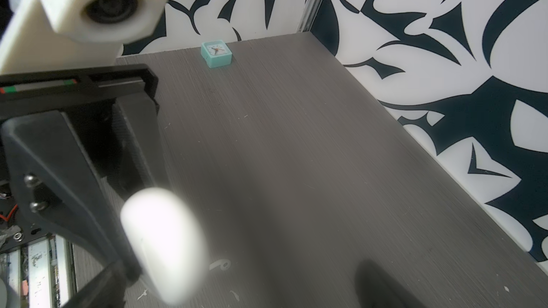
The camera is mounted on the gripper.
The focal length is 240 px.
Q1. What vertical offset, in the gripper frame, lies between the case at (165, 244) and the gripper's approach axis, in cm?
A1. Up 0.8 cm

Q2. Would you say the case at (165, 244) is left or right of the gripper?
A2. Left

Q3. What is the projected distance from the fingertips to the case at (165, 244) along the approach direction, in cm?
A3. 0.6 cm

